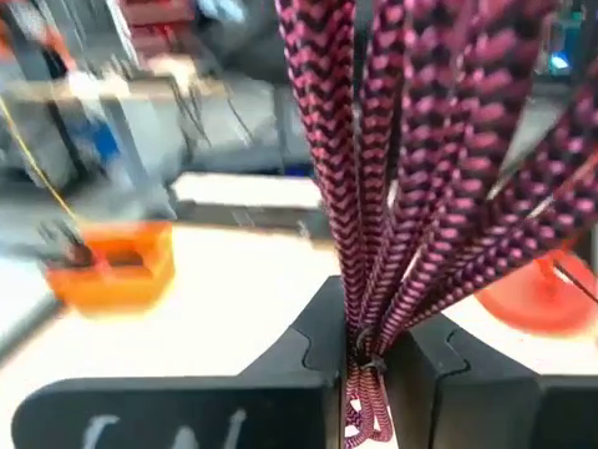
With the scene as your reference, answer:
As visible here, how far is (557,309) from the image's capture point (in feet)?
1.503

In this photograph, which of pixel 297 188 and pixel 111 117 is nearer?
pixel 297 188

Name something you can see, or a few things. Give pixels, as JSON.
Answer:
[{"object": "braided cable", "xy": [361, 343]}]

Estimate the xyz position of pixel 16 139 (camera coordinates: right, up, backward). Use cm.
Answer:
(-176.3, 53.5, -263.9)

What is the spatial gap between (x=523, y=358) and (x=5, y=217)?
3389 millimetres

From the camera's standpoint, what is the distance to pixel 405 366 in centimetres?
7.3

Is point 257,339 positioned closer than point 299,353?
No

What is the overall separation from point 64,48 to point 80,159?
767 millimetres

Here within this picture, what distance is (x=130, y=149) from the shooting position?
2920 mm

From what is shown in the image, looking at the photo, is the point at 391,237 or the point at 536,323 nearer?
the point at 391,237

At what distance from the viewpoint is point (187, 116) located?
6.837 feet

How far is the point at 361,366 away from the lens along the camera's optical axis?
0.089 m

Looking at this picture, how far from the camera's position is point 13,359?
0.554 metres

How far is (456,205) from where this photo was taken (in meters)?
0.059

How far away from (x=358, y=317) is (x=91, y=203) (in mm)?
3223

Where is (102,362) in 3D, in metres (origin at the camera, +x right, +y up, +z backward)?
(-0.249, -0.176, -0.528)

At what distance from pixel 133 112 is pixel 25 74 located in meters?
1.220

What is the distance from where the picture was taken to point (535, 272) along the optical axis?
1.674ft
